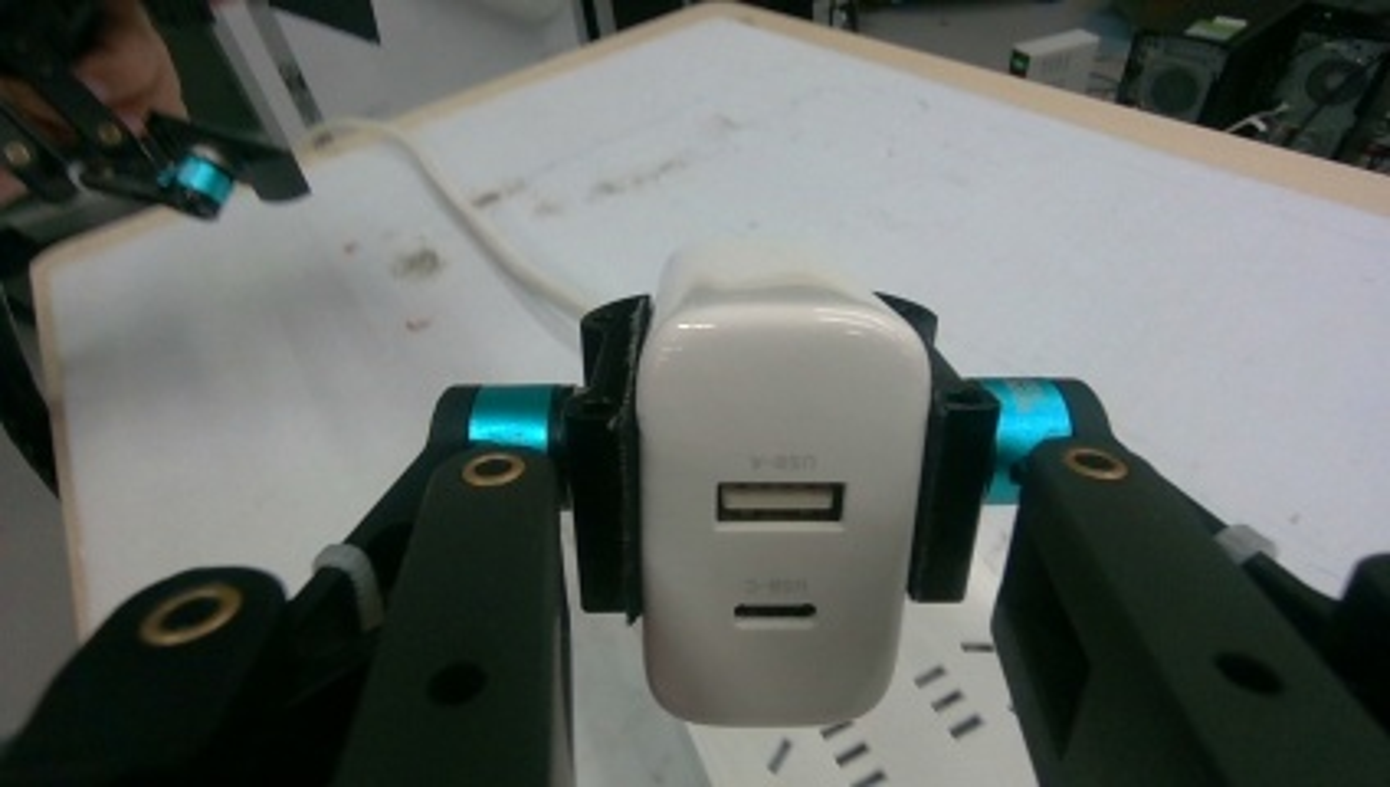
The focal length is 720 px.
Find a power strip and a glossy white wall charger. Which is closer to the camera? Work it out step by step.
Power strip: pixel (939, 736), depth: about 15.6 cm
Glossy white wall charger: pixel (785, 368), depth: about 8.1 cm
Depths: 8.1 < 15.6
Closer to the camera: glossy white wall charger
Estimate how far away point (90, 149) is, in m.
0.206
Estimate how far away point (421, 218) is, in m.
0.410
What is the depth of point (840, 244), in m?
0.344
